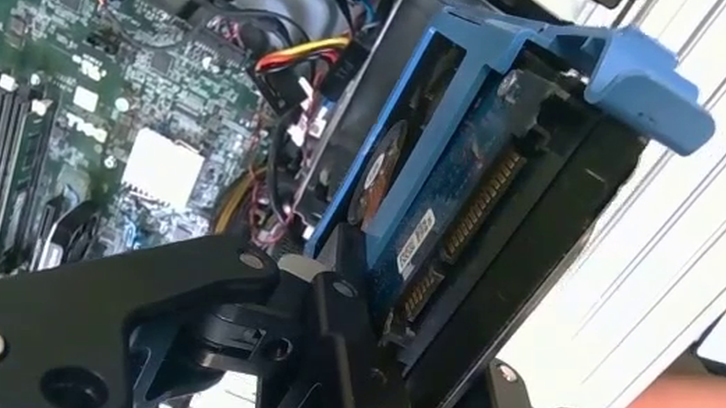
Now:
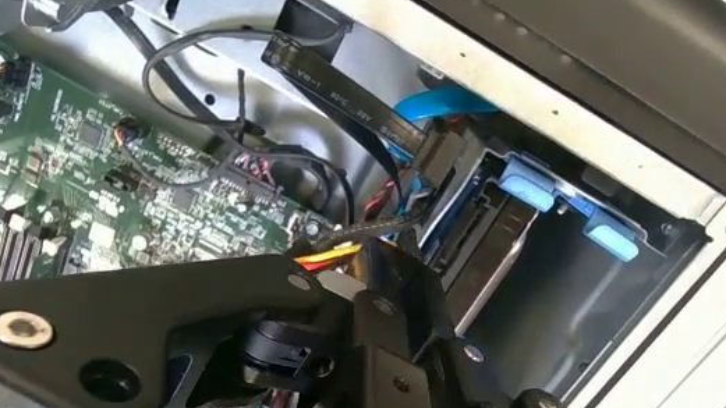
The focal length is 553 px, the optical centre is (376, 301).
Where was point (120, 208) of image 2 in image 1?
[102, 72]
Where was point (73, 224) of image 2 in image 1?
[58, 88]
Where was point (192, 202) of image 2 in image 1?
[169, 66]
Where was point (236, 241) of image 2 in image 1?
[210, 104]
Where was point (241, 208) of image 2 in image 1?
[215, 70]
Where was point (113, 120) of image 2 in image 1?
out of view
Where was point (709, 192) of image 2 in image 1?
out of view
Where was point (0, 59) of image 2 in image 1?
out of view
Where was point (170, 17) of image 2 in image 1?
out of view
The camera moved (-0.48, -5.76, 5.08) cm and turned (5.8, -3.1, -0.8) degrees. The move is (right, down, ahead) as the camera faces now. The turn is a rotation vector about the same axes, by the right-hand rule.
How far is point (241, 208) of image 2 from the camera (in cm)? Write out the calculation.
Match in image 1: (215, 70)
Lens distortion: small
With the camera's turn undone = (215, 70) rotated by (-5.8, 3.1, 0.8) degrees = (255, 134)
Shift in y = 134 - 208 = -74 px
Pixels from centre = 134 - 301 = -167 px
Depth = (focal length · move down - pixels from centre · move ahead) / shift = (553 · (-5.76) - (-167) · 5.08) / (-74) = (-3185.28 - (-848.36)) / (-74) = -2336.92 / (-74) = 31.6 cm
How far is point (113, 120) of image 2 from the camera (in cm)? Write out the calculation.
Match in image 1: out of view, so can't triangulate
Estimated depth ≈ 29.6 cm
